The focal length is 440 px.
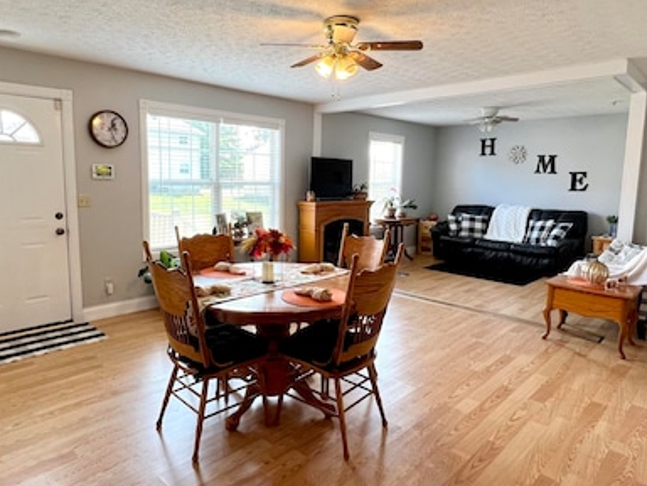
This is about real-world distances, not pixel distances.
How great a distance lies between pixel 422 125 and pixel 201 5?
610cm

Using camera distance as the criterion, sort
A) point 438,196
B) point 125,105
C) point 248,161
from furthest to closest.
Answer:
point 438,196 → point 248,161 → point 125,105

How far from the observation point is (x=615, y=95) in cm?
506

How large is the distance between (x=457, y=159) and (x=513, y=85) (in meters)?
4.07

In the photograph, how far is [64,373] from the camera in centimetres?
294

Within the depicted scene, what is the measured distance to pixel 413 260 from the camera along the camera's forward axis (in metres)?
7.48

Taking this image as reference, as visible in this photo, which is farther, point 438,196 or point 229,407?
point 438,196

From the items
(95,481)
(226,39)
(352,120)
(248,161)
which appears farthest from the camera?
(352,120)

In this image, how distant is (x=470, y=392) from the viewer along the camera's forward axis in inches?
115

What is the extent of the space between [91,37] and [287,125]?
2735 millimetres

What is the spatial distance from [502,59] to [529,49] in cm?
30

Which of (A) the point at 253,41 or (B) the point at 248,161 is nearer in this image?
(A) the point at 253,41

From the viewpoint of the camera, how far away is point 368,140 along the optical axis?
683 cm

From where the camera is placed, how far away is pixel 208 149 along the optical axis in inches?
184

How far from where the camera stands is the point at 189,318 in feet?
6.98

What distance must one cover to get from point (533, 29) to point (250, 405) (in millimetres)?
2994

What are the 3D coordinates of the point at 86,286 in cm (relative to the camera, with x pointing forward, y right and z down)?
(394, -220, 39)

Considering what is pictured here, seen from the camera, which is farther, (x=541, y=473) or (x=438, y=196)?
(x=438, y=196)

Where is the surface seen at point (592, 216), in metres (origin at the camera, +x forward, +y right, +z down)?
(6.95, 4.08, -0.42)

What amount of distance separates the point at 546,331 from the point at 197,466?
313 centimetres

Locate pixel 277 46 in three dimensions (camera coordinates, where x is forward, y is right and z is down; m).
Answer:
(3.20, -0.36, -1.47)

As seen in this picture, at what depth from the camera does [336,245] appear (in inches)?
241

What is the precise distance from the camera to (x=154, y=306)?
14.4 ft
